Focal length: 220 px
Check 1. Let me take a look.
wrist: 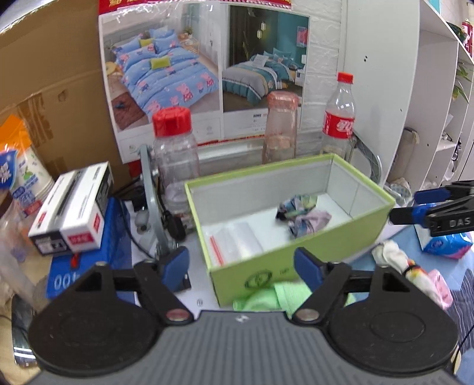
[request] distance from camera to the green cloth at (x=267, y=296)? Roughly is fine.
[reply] 9 inches
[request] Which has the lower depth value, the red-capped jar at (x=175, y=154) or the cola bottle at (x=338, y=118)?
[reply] The red-capped jar
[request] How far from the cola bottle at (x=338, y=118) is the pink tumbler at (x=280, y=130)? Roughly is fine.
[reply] 5 inches
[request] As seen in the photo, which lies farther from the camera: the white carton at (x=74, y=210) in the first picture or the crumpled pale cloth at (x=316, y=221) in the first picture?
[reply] The crumpled pale cloth
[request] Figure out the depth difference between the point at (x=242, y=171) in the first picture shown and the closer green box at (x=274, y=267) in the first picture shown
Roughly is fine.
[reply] 4 inches
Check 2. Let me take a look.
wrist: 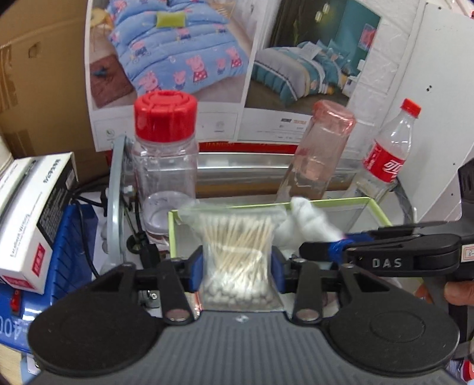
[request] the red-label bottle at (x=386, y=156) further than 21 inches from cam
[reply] No
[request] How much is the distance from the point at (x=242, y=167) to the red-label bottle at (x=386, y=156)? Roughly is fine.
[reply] 8 inches
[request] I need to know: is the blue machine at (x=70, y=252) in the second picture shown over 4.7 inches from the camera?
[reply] Yes
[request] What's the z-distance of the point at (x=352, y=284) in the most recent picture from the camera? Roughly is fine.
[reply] 3 inches
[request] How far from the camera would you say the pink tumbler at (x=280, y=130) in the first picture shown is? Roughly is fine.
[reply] 14 inches
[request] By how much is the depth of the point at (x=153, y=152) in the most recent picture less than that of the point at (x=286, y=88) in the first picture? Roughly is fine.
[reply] 10 inches
